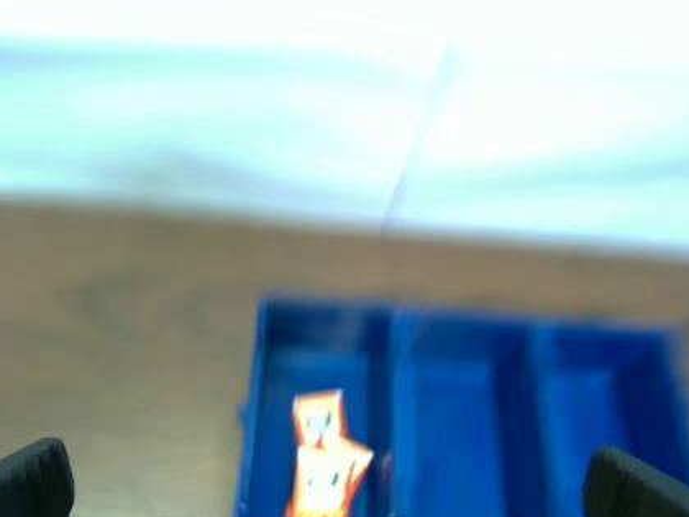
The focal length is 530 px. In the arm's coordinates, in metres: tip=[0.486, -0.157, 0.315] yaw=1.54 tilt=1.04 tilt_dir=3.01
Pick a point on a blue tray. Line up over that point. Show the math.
Blue tray: pixel (607, 427)
Spot straight below the gripper: below the image
Gap right in the image ≈ 0.269 m
Gap up in the image ≈ 0.118 m
Image right, in the arm's axes = (cos(yaw), sin(yaw)) = (cos(1.54), sin(1.54)) = (0.031, 1.000)
Image up, in the arm's axes = (-sin(yaw), cos(yaw)) = (-1.000, 0.031)
Move = gap right × image right + gap up × image up = 0.269 × (0.031, 1.000) + 0.118 × (-1.000, 0.031) = (-0.110, 0.273) m
New position = tip + move = (0.486, -0.157) + (-0.110, 0.273) = (0.376, 0.116) m
Length of the move = √((-0.110)² + 0.273²) = 0.294 m
Lined up before moving (within 0.02 m)? 0.294 ≥ 0.02, so no
